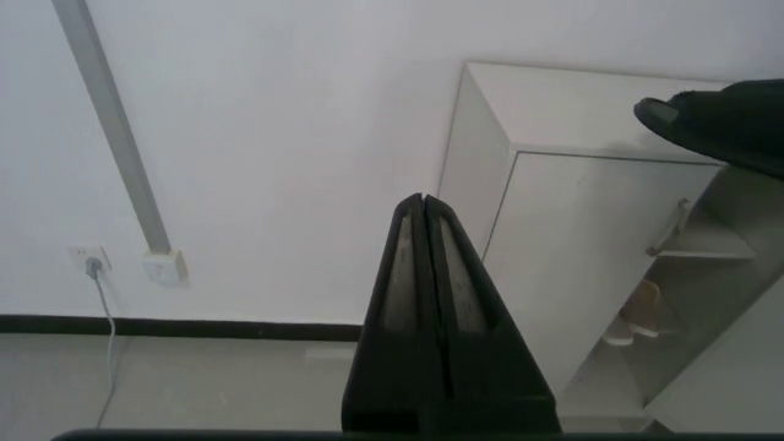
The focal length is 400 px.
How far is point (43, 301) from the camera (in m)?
0.716
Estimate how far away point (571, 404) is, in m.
0.666
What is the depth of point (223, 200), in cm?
59.5
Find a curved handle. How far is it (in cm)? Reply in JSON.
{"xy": [676, 222], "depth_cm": 37.5}
